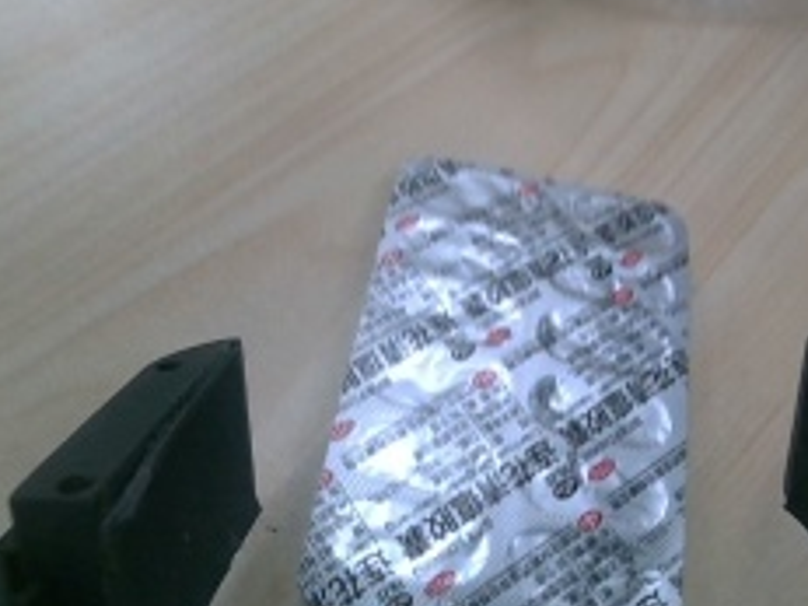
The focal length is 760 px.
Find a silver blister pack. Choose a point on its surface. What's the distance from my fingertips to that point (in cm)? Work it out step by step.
Where the fingertips would meet: at (512, 387), depth ≈ 11.4 cm
Silver blister pack: at (494, 530), depth ≈ 11.8 cm
Ahead = object depth - fingertip depth = 11.8 - 11.4 = 0.4 cm
Right of the fingertips ≈ -0.2 cm
Down from the fingertips ≈ 2.3 cm
Straight-line distance = √(ahead² + right² + down²) = √(0.4² + (-0.2)² + 2.3²) = 2.3 cm
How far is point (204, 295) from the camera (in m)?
0.140
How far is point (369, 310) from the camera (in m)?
0.132
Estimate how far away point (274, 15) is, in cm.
17.4
